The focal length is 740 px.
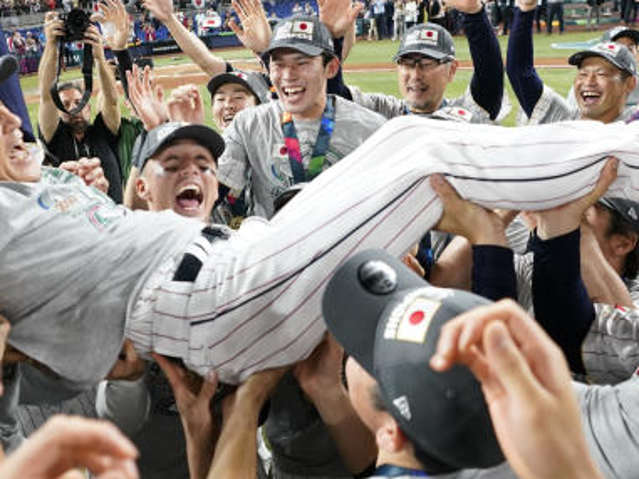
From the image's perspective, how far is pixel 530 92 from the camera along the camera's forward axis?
18.9ft

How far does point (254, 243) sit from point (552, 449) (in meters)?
1.54

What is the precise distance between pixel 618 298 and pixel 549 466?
2.28 metres

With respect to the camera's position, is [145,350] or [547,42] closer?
[145,350]

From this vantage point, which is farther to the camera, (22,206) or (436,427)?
(22,206)

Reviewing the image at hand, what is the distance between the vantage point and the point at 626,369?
281cm

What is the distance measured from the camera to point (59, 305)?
2330 mm

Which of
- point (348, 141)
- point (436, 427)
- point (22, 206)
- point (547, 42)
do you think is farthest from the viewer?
point (547, 42)

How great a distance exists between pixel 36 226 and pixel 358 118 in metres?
2.88

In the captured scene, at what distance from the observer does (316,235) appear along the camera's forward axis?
249 cm

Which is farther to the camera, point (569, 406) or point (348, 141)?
point (348, 141)

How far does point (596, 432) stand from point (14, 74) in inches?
91.1

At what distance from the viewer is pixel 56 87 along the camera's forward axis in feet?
18.9

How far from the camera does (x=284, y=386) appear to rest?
2926mm

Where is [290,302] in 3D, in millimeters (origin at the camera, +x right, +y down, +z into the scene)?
(-98, 207, 2428)

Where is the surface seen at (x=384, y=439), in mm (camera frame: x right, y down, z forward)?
(151, 476, 1772)

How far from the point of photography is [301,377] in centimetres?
260

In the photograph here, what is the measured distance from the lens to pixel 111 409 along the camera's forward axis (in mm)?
2784

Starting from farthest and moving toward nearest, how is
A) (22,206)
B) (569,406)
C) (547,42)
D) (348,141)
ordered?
(547,42)
(348,141)
(22,206)
(569,406)

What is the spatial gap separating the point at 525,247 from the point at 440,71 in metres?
1.66

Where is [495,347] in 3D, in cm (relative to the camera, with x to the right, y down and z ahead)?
(27, 17, 115)

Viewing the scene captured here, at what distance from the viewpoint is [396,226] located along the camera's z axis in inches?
101

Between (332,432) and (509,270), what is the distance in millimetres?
809
